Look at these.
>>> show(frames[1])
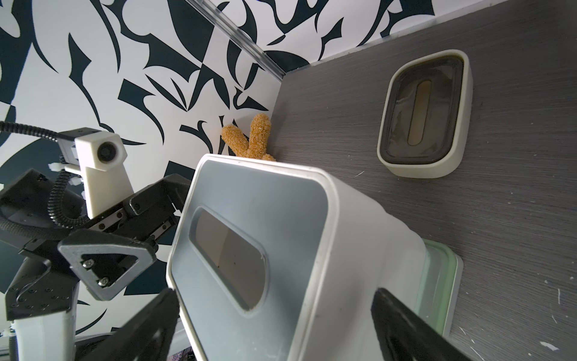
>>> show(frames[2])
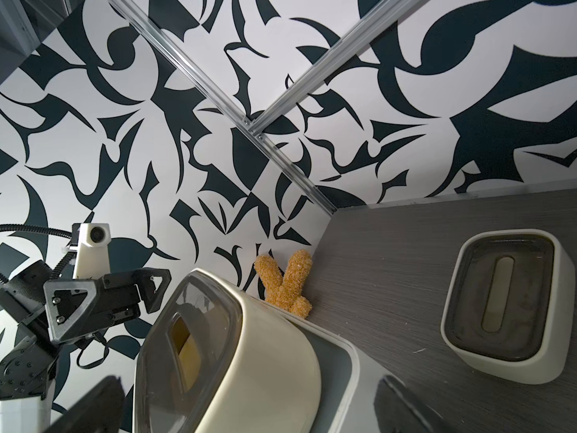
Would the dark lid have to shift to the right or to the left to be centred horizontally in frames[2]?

left

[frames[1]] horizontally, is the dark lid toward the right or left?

right

